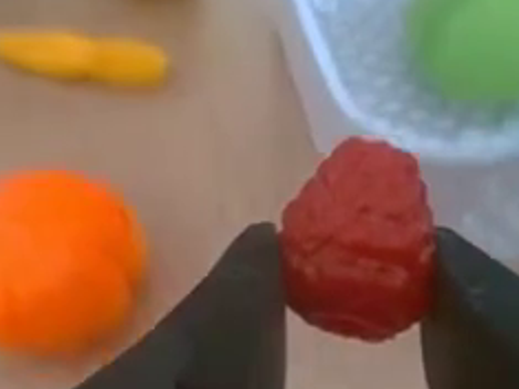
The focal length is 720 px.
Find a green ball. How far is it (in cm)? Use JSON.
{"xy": [493, 27], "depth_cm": 21.4}
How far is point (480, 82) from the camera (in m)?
0.222
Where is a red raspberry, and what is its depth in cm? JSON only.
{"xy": [358, 242], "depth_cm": 9.1}
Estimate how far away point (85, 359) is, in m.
0.201
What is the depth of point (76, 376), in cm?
19.9
